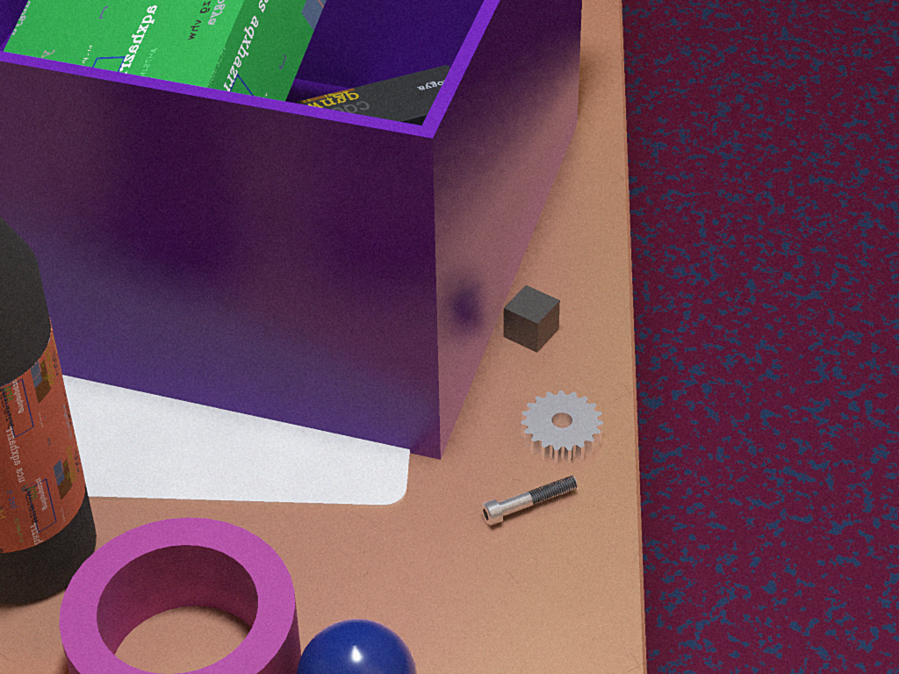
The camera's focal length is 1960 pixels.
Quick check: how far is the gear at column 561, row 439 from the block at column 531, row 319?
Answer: 3 in.
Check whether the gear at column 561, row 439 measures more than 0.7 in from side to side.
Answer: Yes.
